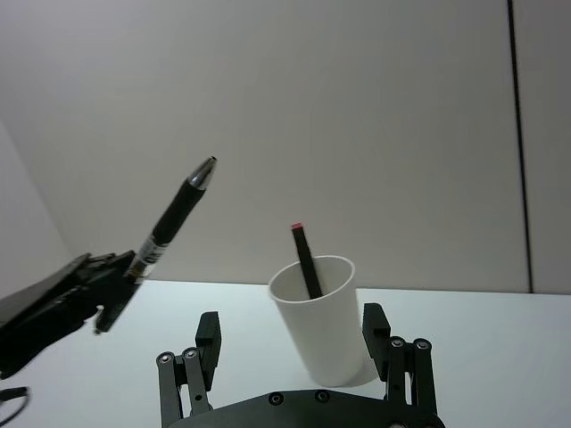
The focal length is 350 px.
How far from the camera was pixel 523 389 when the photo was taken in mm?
300

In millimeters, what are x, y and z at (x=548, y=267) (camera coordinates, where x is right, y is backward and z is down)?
(293, -385, 59)

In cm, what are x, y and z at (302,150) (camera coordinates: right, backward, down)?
(2.6, -47.4, -8.6)

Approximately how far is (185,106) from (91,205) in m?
0.376

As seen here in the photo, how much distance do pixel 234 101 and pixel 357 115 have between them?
17.8cm

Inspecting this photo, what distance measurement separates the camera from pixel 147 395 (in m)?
0.444

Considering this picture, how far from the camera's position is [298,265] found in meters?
0.388

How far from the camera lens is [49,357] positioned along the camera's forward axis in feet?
1.956

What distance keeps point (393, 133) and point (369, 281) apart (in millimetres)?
216

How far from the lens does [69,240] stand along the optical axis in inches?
34.41

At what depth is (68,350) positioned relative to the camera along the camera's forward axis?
594mm

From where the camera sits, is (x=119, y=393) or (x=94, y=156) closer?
(x=119, y=393)

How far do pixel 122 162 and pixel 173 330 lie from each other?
1.033 feet

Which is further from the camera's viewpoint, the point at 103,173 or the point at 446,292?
the point at 103,173

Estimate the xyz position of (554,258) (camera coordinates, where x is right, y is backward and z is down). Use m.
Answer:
(0.295, -0.378, 0.048)

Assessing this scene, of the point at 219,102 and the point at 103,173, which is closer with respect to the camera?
the point at 219,102

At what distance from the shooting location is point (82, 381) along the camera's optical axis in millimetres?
509

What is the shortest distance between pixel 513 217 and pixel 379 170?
0.505 feet

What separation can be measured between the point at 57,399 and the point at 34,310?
39.6cm

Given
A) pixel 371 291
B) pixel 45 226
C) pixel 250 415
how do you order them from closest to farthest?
pixel 250 415 → pixel 371 291 → pixel 45 226

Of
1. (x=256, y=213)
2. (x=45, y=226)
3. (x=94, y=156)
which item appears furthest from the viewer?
(x=45, y=226)

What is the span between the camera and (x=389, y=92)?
39.1 centimetres

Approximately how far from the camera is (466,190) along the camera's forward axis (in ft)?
1.293
